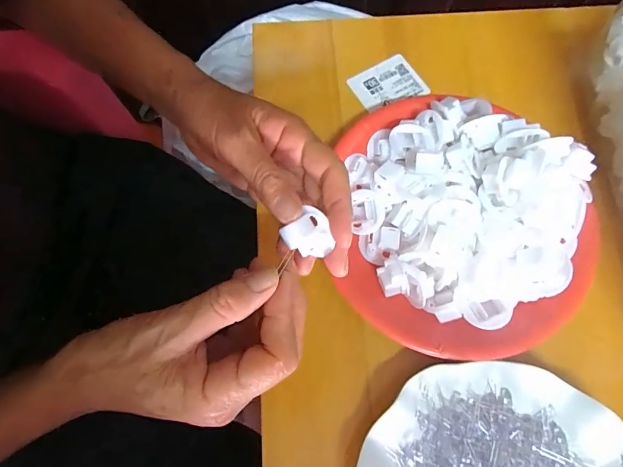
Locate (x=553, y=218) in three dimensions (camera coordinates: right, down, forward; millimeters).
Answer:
(159, -10, 252)

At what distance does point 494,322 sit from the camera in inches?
9.82

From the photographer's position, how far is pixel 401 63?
34.3 cm

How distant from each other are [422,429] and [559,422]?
0.287 ft

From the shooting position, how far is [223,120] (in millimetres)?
223

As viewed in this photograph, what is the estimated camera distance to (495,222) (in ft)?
0.857

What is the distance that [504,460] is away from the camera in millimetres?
227

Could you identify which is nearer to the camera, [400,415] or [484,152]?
[400,415]

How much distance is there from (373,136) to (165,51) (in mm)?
161

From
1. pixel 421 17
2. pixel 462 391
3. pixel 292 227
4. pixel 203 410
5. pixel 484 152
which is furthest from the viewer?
pixel 421 17

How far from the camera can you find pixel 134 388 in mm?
181

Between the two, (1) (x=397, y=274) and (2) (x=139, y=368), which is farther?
(1) (x=397, y=274)

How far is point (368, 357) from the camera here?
10.74 inches

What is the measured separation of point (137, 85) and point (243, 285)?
18.5 centimetres

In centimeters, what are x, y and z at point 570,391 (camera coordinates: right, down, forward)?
(16.4, 10.0, 24.2)

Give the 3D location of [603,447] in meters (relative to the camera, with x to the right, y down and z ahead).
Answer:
(0.179, 0.131, 0.235)

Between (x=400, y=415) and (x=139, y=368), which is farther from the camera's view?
(x=400, y=415)

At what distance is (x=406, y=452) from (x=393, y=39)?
34.6cm

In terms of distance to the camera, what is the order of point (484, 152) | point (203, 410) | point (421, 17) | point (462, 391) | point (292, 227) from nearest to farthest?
point (203, 410) < point (292, 227) < point (462, 391) < point (484, 152) < point (421, 17)

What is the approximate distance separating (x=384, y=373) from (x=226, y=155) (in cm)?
18.2

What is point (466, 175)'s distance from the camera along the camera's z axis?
0.272m

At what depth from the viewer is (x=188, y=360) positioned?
18.7 centimetres
